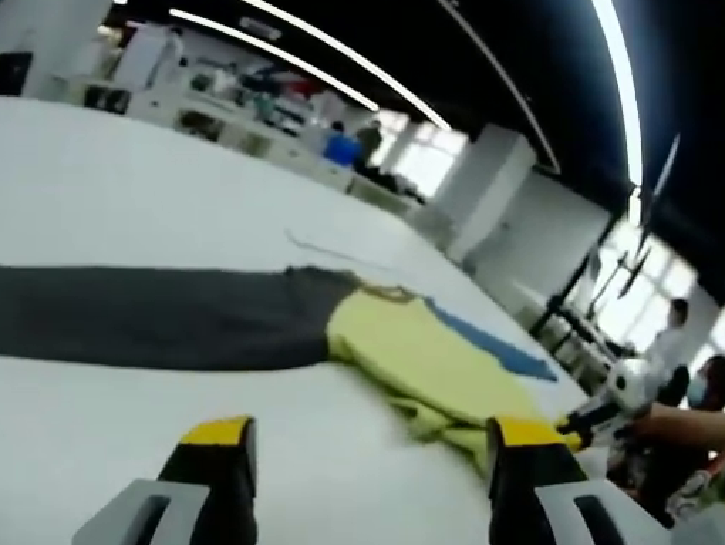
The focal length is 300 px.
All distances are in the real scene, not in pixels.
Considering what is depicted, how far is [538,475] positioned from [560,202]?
206.87 inches

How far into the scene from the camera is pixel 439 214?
2.81 metres

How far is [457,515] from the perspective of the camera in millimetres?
161

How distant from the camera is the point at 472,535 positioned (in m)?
0.15

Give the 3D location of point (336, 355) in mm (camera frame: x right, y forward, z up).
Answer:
(-24, 267, -74)

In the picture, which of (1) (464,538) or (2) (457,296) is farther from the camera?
(2) (457,296)

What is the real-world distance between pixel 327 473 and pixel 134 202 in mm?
368

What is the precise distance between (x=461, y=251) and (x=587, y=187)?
2.50 metres

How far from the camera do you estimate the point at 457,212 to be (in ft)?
13.97

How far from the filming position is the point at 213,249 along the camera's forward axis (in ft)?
1.03

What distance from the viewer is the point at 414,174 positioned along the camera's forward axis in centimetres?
542.4

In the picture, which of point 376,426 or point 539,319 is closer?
point 376,426

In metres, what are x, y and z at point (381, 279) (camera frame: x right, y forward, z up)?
(0.033, 0.521, -0.012)

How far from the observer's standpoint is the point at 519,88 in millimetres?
2724

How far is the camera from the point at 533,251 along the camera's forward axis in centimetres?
425.8

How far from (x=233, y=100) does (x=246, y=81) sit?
1.860 feet

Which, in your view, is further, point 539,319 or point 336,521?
point 539,319

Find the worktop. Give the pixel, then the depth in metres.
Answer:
(117, 201), 0.271 metres
